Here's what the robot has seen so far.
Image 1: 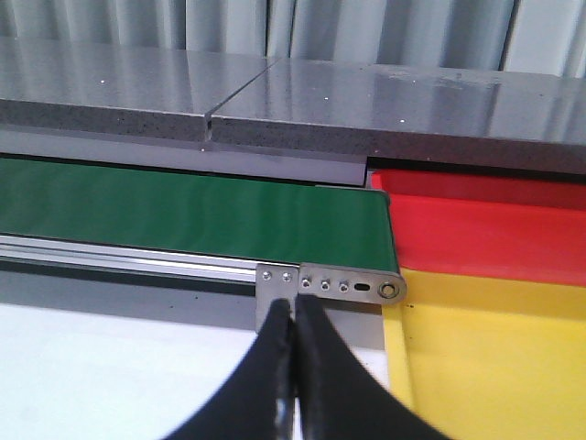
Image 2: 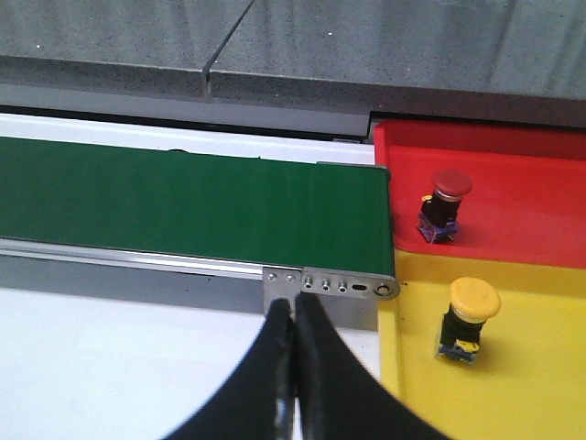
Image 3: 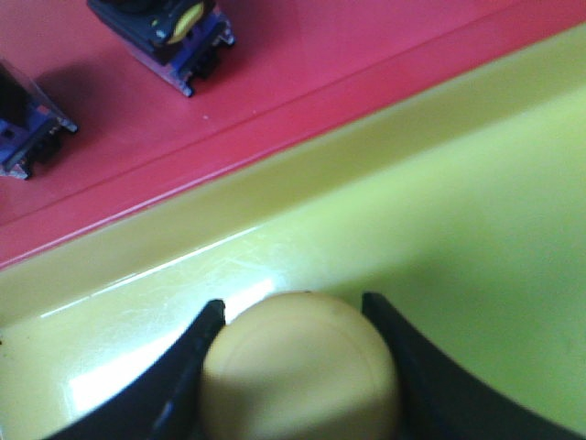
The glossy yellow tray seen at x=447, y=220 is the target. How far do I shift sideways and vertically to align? right: 5.3 centimetres / up: 1.1 centimetres
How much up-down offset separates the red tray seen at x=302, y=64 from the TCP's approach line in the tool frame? up: 6.2 centimetres
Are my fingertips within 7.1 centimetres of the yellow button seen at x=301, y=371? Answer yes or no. yes
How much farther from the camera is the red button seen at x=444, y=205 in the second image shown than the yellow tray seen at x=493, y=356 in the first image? 9.8 centimetres
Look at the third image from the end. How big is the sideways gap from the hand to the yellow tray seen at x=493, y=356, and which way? right: 15.5 centimetres
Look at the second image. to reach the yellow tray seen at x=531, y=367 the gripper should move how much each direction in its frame right: 19.8 centimetres / down: 18.7 centimetres / forward: 21.5 centimetres
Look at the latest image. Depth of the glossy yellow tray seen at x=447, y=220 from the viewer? approx. 16.1 centimetres
